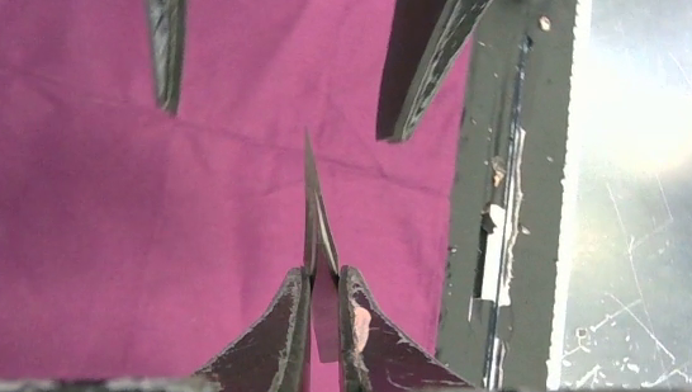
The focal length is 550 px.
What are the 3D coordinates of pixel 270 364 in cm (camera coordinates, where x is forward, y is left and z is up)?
(8.3, 1.2, -2.6)

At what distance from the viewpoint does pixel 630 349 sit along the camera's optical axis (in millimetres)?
446

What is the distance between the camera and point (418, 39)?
0.412 feet

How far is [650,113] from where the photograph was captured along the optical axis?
48.9 cm

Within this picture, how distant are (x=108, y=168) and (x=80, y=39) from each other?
0.237 ft

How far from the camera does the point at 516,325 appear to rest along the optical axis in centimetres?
40.0

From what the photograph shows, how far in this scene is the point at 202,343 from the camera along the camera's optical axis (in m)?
0.306

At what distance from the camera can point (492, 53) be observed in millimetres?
420

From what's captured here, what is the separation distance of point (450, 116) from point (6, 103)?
27.6cm

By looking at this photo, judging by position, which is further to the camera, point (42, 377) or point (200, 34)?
point (200, 34)

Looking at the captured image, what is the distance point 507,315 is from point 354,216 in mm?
140

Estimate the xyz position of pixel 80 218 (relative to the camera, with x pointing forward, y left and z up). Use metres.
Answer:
(0.287, 0.142, -0.012)

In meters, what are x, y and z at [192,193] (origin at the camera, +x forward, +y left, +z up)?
(0.313, 0.089, 0.001)

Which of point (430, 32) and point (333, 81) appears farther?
point (333, 81)

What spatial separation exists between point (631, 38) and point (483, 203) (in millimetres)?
226

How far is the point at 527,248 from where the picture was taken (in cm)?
41.2

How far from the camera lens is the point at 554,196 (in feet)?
1.409

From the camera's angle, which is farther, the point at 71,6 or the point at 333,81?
the point at 333,81

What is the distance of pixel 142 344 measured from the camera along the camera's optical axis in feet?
0.960

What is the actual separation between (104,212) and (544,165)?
1.040 feet

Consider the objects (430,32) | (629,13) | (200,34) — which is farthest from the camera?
(629,13)

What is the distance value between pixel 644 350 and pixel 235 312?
345 millimetres

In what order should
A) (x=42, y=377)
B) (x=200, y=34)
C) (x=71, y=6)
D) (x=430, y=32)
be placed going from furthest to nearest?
(x=200, y=34), (x=71, y=6), (x=42, y=377), (x=430, y=32)
